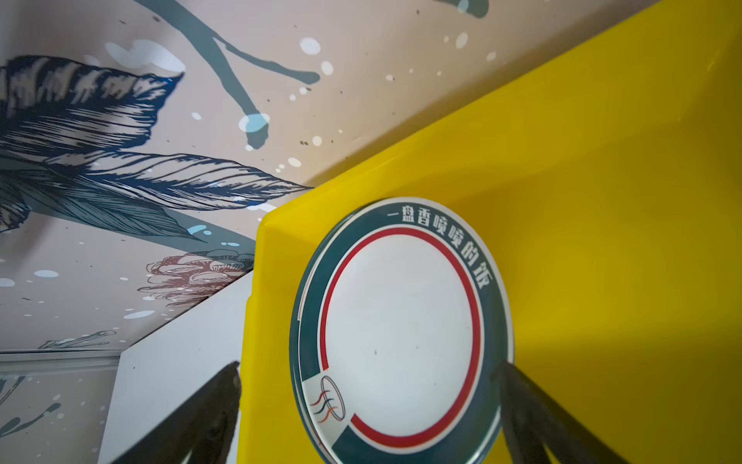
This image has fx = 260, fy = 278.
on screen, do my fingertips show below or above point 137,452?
Above.
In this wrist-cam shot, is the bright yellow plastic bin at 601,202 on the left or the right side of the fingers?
Right.
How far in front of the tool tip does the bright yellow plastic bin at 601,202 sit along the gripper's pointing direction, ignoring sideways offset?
117 mm.
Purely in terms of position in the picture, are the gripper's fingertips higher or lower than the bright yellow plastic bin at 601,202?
Lower.
